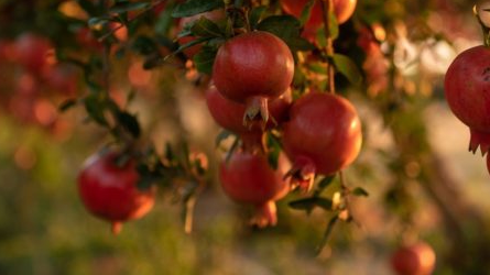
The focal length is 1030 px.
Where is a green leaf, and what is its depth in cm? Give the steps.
Pixel: (285, 31)
Endpoints: (264, 19), (313, 46)
Size in the image = sqrt((313 - 264)**2 + (46 - 19)**2) = 56 px
Real size ~ 5.6 cm
Distance from the camera = focal length * real size / size in the image = 1030 * 5.6 / 56 = 103.0 cm
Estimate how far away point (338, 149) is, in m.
1.046
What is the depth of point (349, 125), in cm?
105.3
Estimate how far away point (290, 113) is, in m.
1.059
